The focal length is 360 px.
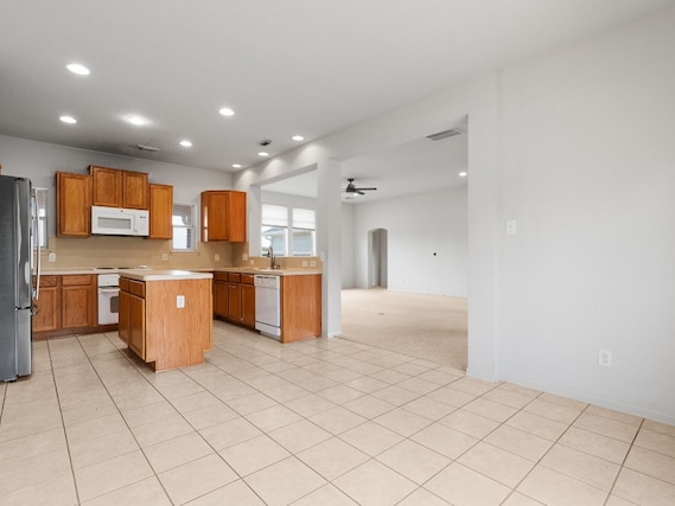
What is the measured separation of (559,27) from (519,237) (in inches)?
63.1

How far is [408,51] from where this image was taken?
2.99 metres

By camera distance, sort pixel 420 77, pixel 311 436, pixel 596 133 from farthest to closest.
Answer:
pixel 420 77 → pixel 596 133 → pixel 311 436

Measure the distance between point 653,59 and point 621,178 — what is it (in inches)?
32.3

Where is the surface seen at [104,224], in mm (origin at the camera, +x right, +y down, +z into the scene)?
(-3501, -428, 5451)

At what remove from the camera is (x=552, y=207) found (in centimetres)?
297

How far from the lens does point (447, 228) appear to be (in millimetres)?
9950

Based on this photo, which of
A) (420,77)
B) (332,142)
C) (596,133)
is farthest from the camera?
(332,142)

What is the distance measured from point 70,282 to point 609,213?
6.22 metres

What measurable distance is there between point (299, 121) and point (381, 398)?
132 inches

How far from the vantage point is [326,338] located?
4.98m

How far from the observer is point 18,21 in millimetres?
2571

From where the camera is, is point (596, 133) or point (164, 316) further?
point (164, 316)

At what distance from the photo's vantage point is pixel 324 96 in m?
3.82

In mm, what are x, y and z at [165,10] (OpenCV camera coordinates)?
(-1172, -1656, 2467)

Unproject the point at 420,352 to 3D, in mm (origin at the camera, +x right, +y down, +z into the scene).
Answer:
(967, 1161, 4224)

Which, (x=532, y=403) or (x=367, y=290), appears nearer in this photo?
(x=532, y=403)

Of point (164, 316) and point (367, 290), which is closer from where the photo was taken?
point (164, 316)

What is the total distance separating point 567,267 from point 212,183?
612 cm

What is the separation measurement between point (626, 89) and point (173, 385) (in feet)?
14.0

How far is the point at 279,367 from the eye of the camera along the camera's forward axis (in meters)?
3.66

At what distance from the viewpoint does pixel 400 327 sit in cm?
569

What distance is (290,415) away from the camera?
8.41 feet
